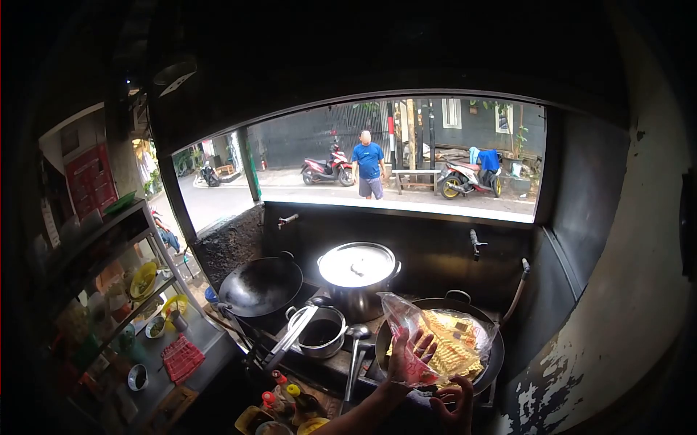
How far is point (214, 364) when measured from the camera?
726 millimetres

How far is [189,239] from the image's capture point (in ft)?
3.060

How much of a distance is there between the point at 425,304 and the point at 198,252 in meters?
1.152

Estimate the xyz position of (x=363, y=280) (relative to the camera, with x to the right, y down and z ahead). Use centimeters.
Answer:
(2.5, 21.5, 86.7)

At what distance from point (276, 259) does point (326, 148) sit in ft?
21.764

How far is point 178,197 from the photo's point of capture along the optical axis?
88.8cm

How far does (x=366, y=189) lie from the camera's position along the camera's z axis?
3767 mm

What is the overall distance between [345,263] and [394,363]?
1.993 ft

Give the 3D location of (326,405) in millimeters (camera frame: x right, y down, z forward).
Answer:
(-110, 645, 603)

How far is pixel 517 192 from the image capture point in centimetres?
365.7

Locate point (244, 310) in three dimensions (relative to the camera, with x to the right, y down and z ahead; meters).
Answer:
(-0.548, 0.415, 0.934)

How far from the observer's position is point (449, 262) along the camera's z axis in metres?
0.906

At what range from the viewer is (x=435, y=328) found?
731 mm

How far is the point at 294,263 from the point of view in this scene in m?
1.171

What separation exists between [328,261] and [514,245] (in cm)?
82.6

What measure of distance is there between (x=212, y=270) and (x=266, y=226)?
44.3cm

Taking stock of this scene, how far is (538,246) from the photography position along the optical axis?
2.298 feet
